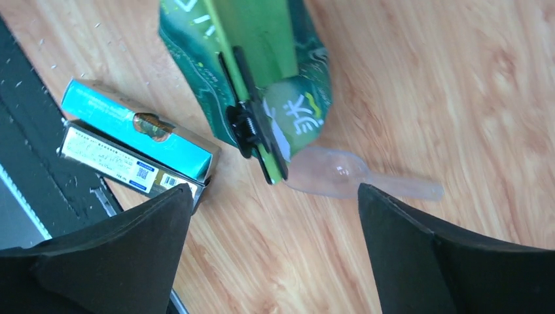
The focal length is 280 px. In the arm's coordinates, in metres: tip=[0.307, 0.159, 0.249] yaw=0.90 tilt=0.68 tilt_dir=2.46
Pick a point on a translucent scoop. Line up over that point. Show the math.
Translucent scoop: pixel (347, 175)
Where the gripper would land: (273, 166)
Offset right in the picture ≈ 0.100 m
Offset up in the picture ≈ -0.056 m
Picture right, in the arm's axes = (cos(yaw), sin(yaw)) = (cos(0.90), sin(0.90)) = (0.622, 0.783)
Picture up, in the arm's axes = (-sin(yaw), cos(yaw)) = (-0.783, 0.622)
Move = offset right × picture right + offset up × picture up = 0.100 × (0.622, 0.783) + (-0.056) × (-0.783, 0.622) = (0.106, 0.043) m
Target = tip + move = (0.307, 0.159) + (0.106, 0.043) = (0.413, 0.202) m
Distance to move = √(0.106² + 0.043²) = 0.114 m
Lined up already (within 0.02 m)? 0.114 ≥ 0.02, so no
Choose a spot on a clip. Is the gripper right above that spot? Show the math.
Clip: pixel (250, 133)
Where the gripper would land: (273, 166)
Offset right in the picture ≈ -0.015 m
Offset up in the picture ≈ 0.025 m
Picture right, in the arm's axes = (cos(yaw), sin(yaw)) = (cos(0.90), sin(0.90)) = (0.622, 0.783)
Picture up, in the arm's axes = (-sin(yaw), cos(yaw)) = (-0.783, 0.622)
Move = offset right × picture right + offset up × picture up = -0.015 × (0.622, 0.783) + 0.025 × (-0.783, 0.622) = (-0.029, 0.004) m
Target = tip + move = (0.307, 0.159) + (-0.029, 0.004) = (0.278, 0.163) m
Distance to move = √((-0.029)² + 0.004²) = 0.029 m
Lined up (within 0.02 m)? 0.029 ≥ 0.02, so no
